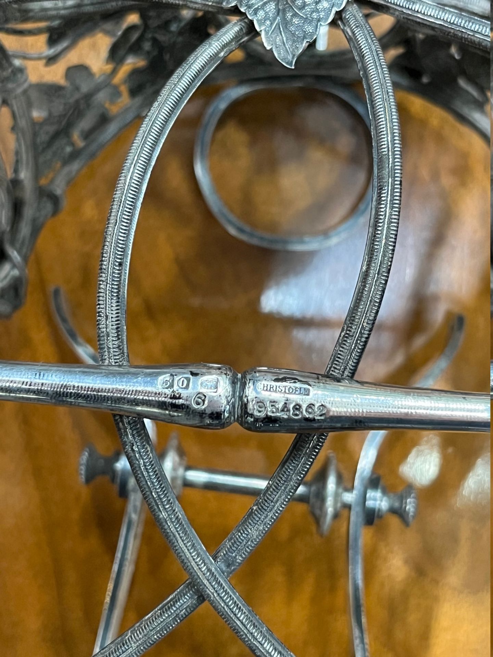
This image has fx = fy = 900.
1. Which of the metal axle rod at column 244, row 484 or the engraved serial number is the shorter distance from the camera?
The engraved serial number.
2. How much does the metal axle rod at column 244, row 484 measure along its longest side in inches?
3.8in.
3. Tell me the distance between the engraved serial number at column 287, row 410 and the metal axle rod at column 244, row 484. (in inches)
3.1in.
